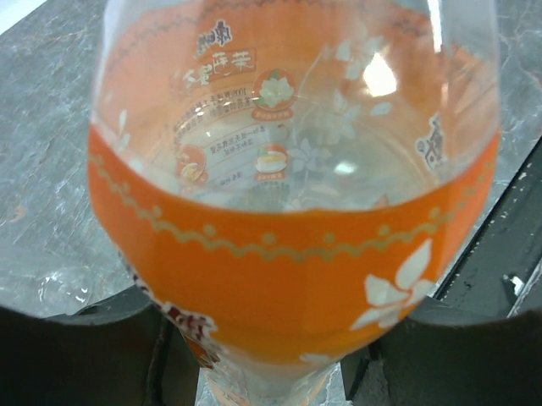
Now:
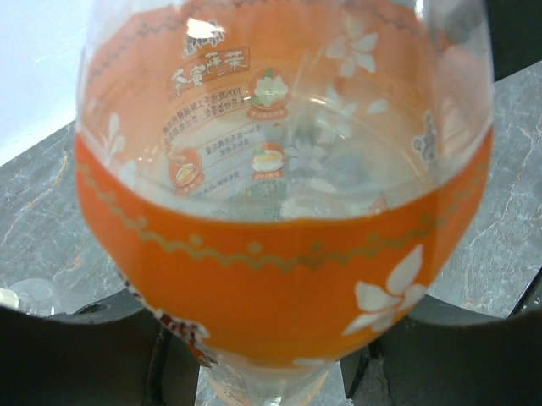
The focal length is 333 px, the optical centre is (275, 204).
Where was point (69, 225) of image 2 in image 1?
[4, 171]
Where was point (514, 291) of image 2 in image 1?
[483, 207]
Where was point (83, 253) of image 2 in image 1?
[25, 201]
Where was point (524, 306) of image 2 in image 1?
[492, 221]
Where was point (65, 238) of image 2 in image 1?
[1, 186]
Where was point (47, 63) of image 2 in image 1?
out of view
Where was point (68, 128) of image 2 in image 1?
out of view
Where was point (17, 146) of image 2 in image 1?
out of view
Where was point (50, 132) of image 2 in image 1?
out of view
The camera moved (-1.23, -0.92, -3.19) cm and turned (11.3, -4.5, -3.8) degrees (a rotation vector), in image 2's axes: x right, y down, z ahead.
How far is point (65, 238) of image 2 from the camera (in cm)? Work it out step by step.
Match in image 1: (1, 186)
Lens distortion: small
Corrected for the turn = (1, 186) rotated by (-11.3, 4.5, 3.8) degrees = (41, 235)
Disparity in x = 41 - 65 = -24 px
Pixels from centre = 41 - 275 = -234 px
Depth = (focal length × move right - pixels from centre × move ahead) / disparity = (333 × (-1.23) - (-234) × (-3.19)) / (-24) = (-409.59 - 746.46) / (-24) = -1156.05 / (-24) = 48.2 cm
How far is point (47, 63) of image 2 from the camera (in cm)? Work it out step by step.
Match in image 1: out of view, so can't triangulate
Estimated depth ≈ 54.7 cm
